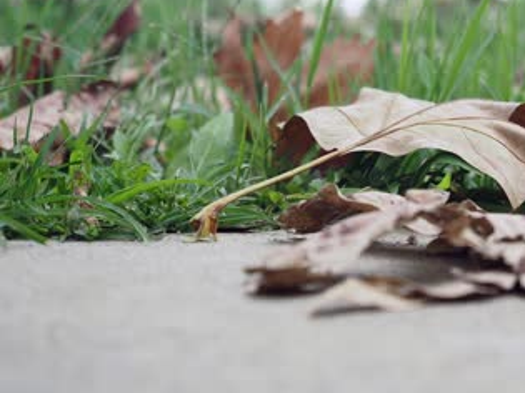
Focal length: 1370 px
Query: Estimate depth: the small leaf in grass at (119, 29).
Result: 76.7 cm
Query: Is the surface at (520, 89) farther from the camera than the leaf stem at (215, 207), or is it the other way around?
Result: the surface at (520, 89)
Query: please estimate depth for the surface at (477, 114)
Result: 53.3 cm
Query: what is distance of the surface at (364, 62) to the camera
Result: 71.3 cm
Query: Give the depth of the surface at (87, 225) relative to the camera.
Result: 50.2 cm
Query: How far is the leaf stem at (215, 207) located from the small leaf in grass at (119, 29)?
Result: 29.1 cm
